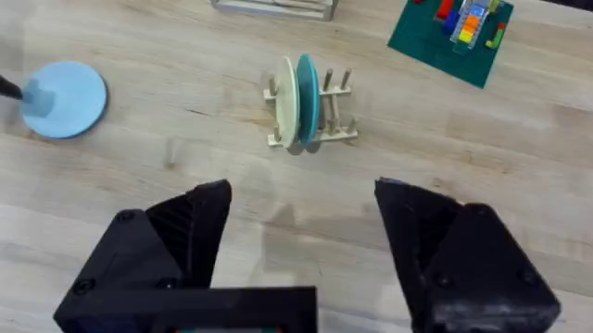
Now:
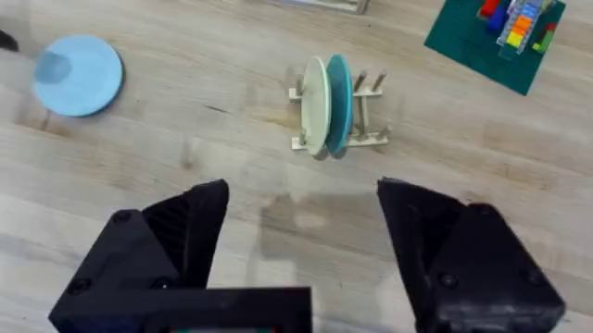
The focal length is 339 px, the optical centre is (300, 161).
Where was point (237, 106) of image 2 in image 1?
[216, 109]
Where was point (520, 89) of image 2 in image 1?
[477, 82]
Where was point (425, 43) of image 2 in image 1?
[388, 45]
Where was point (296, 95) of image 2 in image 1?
[270, 96]
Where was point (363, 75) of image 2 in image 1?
[330, 73]
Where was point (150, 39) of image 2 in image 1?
[132, 50]
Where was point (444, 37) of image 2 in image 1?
[405, 38]
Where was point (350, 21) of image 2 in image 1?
[318, 27]
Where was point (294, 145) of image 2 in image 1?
[270, 142]
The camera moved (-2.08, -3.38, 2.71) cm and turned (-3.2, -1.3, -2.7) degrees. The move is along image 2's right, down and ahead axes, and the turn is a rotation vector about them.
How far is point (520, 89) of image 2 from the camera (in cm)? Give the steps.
Match in image 1: (477, 82)
Lens distortion: small
With the camera's turn undone = (477, 82) rotated by (3.2, 1.3, 2.7) degrees = (494, 70)
Parallax in x = 494 - 520 = -26 px
Pixels from centre = 494 - 300 = 194 px
Depth = (focal length × move right - pixels from centre × move ahead) / parallax = (339 × (-2.08) - 194 × 2.71) / (-26) = (-705.12 - 525.74) / (-26) = -1230.86 / (-26) = 47.3 cm
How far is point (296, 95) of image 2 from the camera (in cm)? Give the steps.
Match in image 1: (270, 96)
Lens distortion: small
With the camera's turn undone = (270, 96) rotated by (3.2, 1.3, 2.7) degrees = (281, 75)
Parallax in y = 75 - 95 = -20 px
Pixels from centre = 75 - 161 = -86 px
Depth = (focal length × move down - pixels from centre × move ahead) / parallax = (339 × (-3.38) - (-86) × 2.71) / (-20) = (-1145.82 - (-233.06)) / (-20) = -912.76 / (-20) = 45.6 cm
